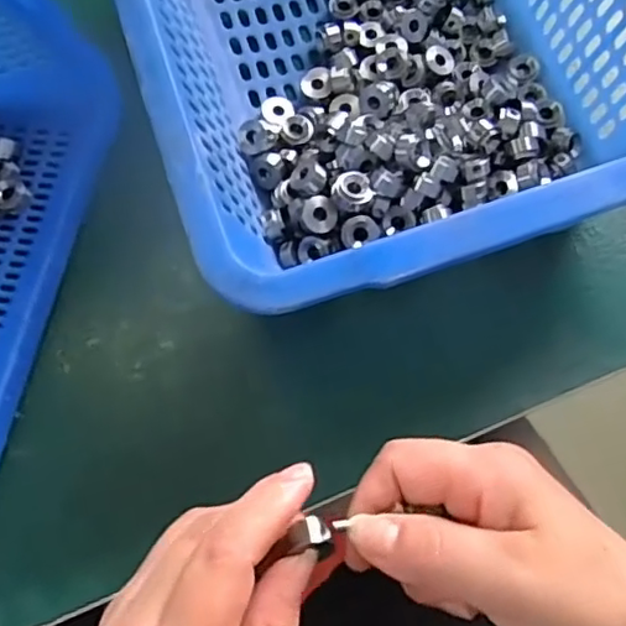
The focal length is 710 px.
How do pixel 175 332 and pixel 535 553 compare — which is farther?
pixel 175 332

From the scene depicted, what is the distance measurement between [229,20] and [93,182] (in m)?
0.14

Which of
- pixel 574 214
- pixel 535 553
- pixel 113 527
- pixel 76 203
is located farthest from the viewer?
pixel 76 203

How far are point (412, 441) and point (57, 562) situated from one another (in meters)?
0.20

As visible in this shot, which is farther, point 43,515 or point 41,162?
point 41,162

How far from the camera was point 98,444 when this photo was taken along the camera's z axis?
383mm

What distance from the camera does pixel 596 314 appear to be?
400mm

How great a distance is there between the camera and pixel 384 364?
387 mm

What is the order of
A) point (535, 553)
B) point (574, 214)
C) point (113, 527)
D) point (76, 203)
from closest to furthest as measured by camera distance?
point (535, 553)
point (574, 214)
point (113, 527)
point (76, 203)

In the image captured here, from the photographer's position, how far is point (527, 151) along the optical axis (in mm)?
385

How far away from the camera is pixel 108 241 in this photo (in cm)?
41.3

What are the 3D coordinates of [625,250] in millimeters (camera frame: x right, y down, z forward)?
(183, -37, 404)

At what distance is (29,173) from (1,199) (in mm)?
25

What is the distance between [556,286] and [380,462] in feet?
0.60

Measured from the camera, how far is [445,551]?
0.26m

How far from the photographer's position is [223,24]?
1.466 feet

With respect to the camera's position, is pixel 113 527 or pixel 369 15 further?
pixel 369 15

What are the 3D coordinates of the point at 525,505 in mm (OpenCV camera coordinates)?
(76, 68, 259)

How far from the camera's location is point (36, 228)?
411mm

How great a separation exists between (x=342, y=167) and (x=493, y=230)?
11.4 centimetres

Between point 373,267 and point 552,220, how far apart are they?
3.18 inches

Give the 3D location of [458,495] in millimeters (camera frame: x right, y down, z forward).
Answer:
(54, 67, 269)

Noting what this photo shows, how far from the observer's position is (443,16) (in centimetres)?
43.6
